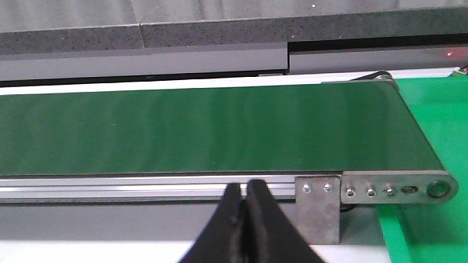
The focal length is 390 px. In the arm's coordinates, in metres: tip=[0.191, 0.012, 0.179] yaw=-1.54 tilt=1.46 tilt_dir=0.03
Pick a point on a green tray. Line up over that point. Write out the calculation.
Green tray: pixel (441, 240)
Where the gripper would land: below the image
Offset right in the image ≈ 0.143 m
Offset up in the image ≈ 0.137 m
Image right, in the arm's axes = (cos(yaw), sin(yaw)) = (cos(-1.54), sin(-1.54)) = (0.031, -1.000)
Image up, in the arm's axes = (-sin(yaw), cos(yaw)) = (1.000, 0.031)
Move = offset right × image right + offset up × image up = 0.143 × (0.031, -1.000) + 0.137 × (1.000, 0.031) = (0.141, -0.139) m
Goal = tip + move = (0.191, 0.012) + (0.141, -0.139) = (0.332, -0.127) m
Length of the move = √(0.141² + (-0.139)²) = 0.198 m
Lined up to begin with (within 0.02 m)? 0.198 ≥ 0.02, so no
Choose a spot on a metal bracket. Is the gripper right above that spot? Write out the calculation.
Metal bracket: pixel (319, 205)
Where the gripper would land: below the image
Offset right in the image ≈ 0.047 m
Offset up in the image ≈ 0.142 m
Image right, in the arm's axes = (cos(yaw), sin(yaw)) = (cos(-1.54), sin(-1.54)) = (0.031, -1.000)
Image up, in the arm's axes = (-sin(yaw), cos(yaw)) = (1.000, 0.031)
Move = offset right × image right + offset up × image up = 0.047 × (0.031, -1.000) + 0.142 × (1.000, 0.031) = (0.143, -0.043) m
Goal = tip + move = (0.191, 0.012) + (0.143, -0.043) = (0.334, -0.031) m
Length of the move = √(0.143² + (-0.043)²) = 0.149 m
Lined up (within 0.02 m)? 0.149 ≥ 0.02, so no
